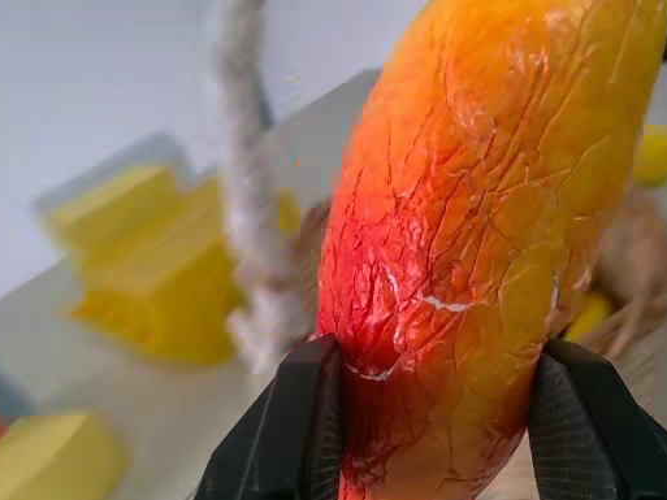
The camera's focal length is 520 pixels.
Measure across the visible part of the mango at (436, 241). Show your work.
True size ≈ 4.5 cm
Opposite edges: (331, 213), (588, 282)
Size in the image = √((588 - 331)² + (282 - 213)²) = 266 px
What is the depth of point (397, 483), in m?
0.090
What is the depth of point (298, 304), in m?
0.197
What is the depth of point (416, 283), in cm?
7.8
